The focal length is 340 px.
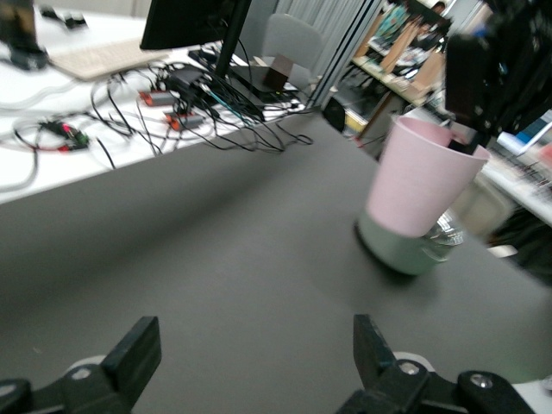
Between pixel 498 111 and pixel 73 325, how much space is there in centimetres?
63.0

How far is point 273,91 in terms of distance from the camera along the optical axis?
1.258m

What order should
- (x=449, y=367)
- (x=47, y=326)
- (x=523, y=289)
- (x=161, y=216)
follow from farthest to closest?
(x=523, y=289) → (x=449, y=367) → (x=161, y=216) → (x=47, y=326)

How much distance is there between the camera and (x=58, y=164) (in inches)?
25.15

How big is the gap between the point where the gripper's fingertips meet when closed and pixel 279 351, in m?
0.439

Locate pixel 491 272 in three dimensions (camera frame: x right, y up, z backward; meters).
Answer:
(0.714, -0.209, -1.113)

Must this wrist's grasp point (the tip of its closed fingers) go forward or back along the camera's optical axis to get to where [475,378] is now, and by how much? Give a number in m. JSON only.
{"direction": "back", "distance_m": 0.067}

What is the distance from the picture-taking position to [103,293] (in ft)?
1.646

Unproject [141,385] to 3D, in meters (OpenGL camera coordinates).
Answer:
(-0.054, -0.069, -0.131)

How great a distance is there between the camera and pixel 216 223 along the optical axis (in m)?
0.709

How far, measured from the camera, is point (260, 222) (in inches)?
30.51

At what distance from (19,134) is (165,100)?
37.7 cm

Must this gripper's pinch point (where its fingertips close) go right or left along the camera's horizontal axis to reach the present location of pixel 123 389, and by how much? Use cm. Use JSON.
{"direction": "left", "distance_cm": 4.4}

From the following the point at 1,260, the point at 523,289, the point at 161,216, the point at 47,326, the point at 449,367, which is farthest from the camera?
the point at 523,289

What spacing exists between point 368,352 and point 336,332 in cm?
56.3

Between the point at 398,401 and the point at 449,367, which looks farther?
the point at 449,367

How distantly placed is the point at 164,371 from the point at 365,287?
0.481 metres

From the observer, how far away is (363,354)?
13.2cm

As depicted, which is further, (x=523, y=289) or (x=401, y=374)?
(x=523, y=289)

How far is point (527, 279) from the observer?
3.943 feet

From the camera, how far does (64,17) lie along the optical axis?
1017 millimetres

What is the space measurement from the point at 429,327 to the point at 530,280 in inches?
27.89

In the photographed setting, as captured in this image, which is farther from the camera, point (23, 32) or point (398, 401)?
point (23, 32)

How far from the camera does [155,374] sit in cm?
45.7

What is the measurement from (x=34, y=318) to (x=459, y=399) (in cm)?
51.7

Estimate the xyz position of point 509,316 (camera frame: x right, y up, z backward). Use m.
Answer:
(0.674, -0.311, -0.968)

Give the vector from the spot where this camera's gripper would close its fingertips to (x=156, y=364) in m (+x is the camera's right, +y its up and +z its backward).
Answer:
(-0.044, -0.007, 0.016)
